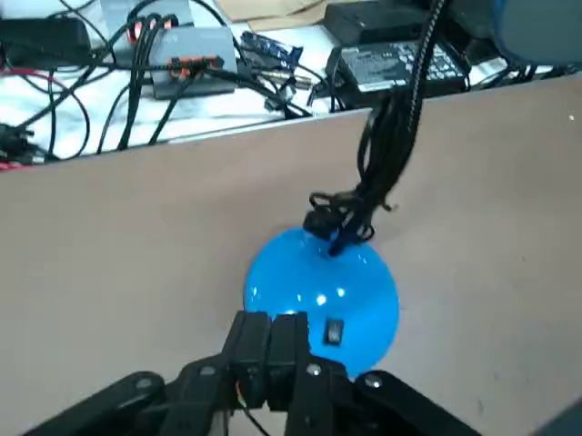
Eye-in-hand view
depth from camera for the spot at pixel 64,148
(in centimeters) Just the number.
33.5
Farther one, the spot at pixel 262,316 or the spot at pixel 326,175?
spot at pixel 326,175
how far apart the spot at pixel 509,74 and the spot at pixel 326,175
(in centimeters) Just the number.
40.3
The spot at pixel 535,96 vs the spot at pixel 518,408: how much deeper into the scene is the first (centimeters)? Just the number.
23.5
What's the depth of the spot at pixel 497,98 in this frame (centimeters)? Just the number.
51.7
